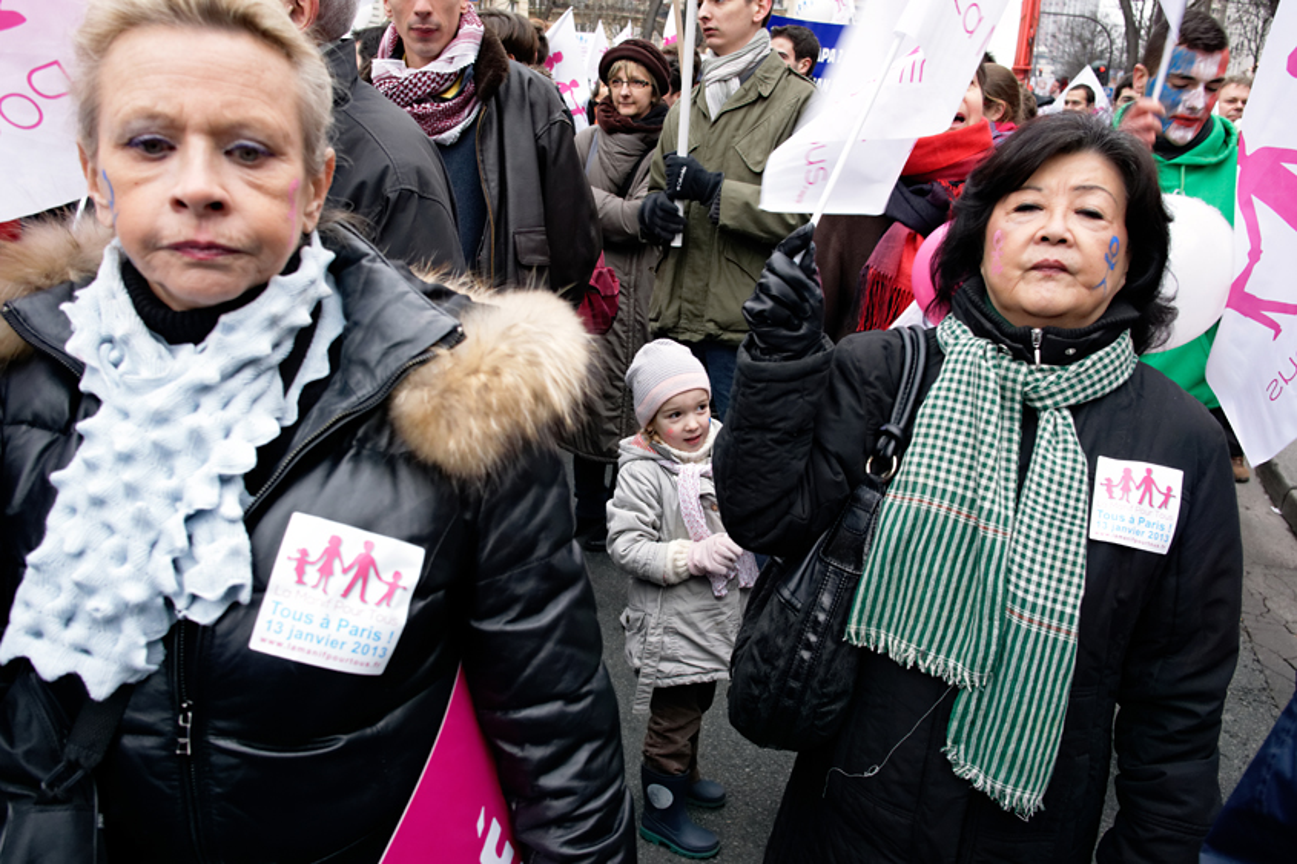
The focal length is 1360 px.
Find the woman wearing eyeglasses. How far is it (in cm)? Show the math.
Location: (623, 255)
Endpoints: (596, 550), (637, 39)
Span in pixels = sqrt((637 - 596)^2 + (550 - 39)^2) = 513 px
Actual span: about 152.1 cm
Depth = focal length * actual span / span in pixels = 1360 * 152.1 / 513 = 403.2 cm
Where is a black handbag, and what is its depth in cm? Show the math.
Location: (815, 606)
Endpoints: (760, 745), (923, 333)
Span in pixels = sqrt((923 - 760)^2 + (745 - 333)^2) = 443 px
Actual span: about 62.0 cm
Depth = focal length * actual span / span in pixels = 1360 * 62.0 / 443 = 190.3 cm
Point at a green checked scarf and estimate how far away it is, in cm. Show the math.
Location: (990, 554)
Endpoints: (981, 789), (999, 347)
Span in pixels = sqrt((999 - 981)^2 + (789 - 347)^2) = 442 px
Actual span: about 61.1 cm
Depth = focal length * actual span / span in pixels = 1360 * 61.1 / 442 = 188.0 cm
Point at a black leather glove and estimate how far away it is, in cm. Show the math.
Location: (788, 301)
Endpoints: (778, 359), (801, 226)
Span in pixels = sqrt((801 - 778)^2 + (359 - 226)^2) = 135 px
Actual span: about 18.2 cm
Depth = focal length * actual span / span in pixels = 1360 * 18.2 / 135 = 183.3 cm
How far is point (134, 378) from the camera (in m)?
1.577
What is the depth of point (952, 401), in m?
1.890
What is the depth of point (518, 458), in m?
1.620
